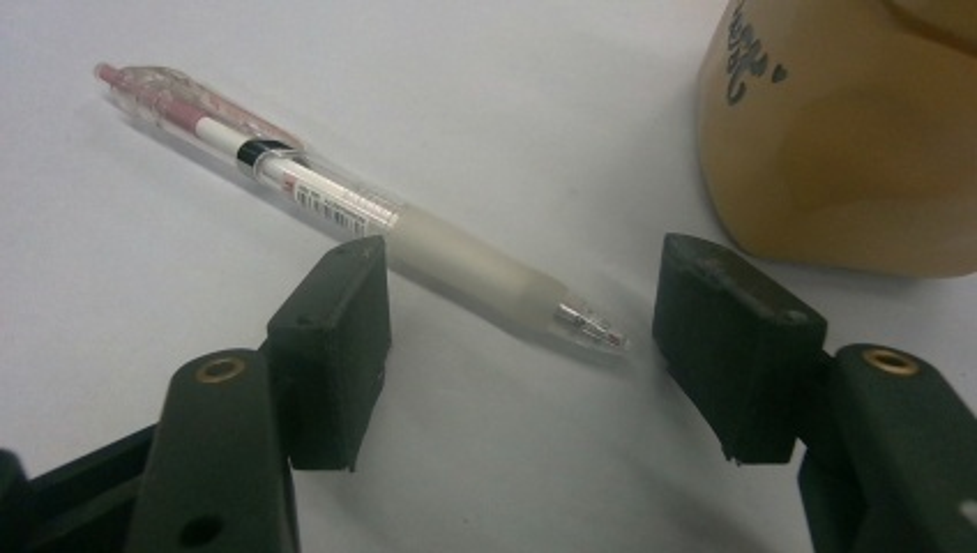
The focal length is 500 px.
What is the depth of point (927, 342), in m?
0.109
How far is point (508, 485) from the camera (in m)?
0.093
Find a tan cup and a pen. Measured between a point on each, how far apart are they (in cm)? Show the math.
Tan cup: at (839, 77), depth: about 7.9 cm
Pen: at (160, 97), depth: about 12.3 cm
Offset in the image plane: about 13.8 cm
Depth offset = 12.3 - 7.9 = 4.4 cm
Total distance = sqrt(offset in the image plane^2 + depth offset^2) = sqrt(13.8^2 + 4.4^2) = 14.5 cm
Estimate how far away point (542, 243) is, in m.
0.118
